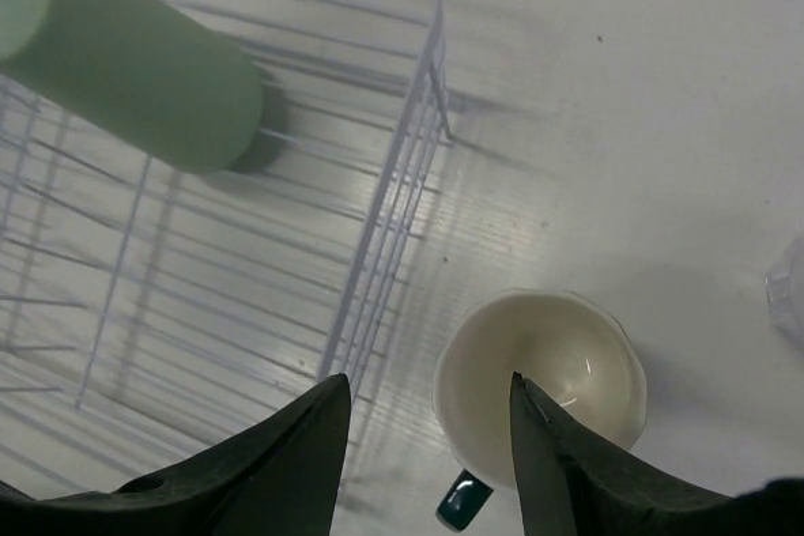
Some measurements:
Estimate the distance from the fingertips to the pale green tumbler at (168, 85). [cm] Looks like 22.9 centimetres.
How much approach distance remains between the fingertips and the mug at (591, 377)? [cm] About 9.1 centimetres along the axis.
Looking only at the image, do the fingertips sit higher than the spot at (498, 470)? Yes.
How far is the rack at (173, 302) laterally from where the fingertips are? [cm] About 19.1 centimetres to the left, I think.
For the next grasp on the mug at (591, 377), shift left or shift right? Right.
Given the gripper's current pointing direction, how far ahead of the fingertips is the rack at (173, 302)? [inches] Roughly 6.7 inches ahead of the tips.
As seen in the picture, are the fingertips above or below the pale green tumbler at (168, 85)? The fingertips appear below the pale green tumbler at (168, 85) in the picture.
